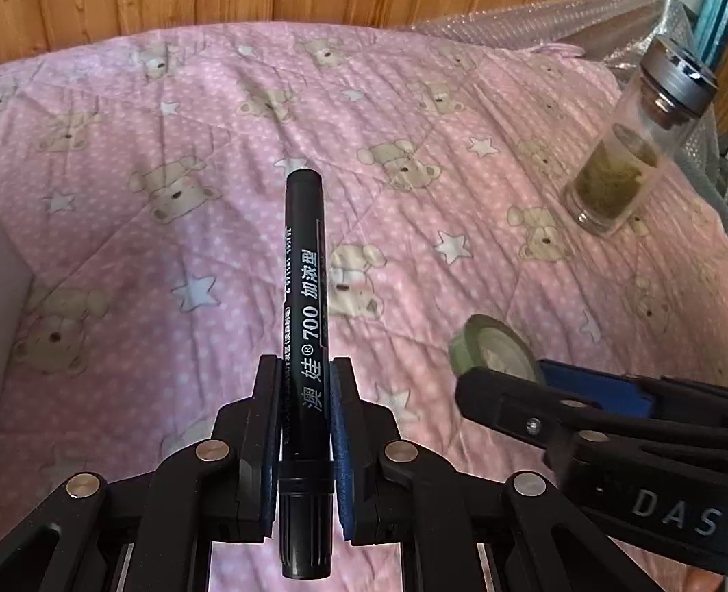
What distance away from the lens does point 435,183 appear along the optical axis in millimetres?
327

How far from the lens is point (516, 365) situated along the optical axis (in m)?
0.172

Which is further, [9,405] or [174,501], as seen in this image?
[9,405]

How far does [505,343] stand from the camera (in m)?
0.174

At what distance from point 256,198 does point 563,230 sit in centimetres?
25.4

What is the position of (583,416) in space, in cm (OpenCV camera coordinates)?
(5.8, 3.2, 9.8)

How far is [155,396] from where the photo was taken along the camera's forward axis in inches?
7.60

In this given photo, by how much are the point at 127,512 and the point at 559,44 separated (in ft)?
2.437

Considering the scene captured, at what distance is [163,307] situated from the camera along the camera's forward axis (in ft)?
0.716

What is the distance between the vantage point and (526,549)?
58 mm

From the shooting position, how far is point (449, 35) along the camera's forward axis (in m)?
0.495

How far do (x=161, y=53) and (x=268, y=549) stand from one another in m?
0.431

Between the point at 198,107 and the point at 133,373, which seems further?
the point at 198,107

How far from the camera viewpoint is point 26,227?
0.216 meters

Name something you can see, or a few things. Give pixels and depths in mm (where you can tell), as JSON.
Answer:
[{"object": "black marker pen", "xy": [304, 286], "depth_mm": 127}, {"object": "glass bottle", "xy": [626, 149]}]

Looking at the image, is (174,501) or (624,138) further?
(624,138)

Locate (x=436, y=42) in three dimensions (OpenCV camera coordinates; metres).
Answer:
(0.105, -0.322, 0.473)

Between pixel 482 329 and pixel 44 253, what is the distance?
0.839 feet
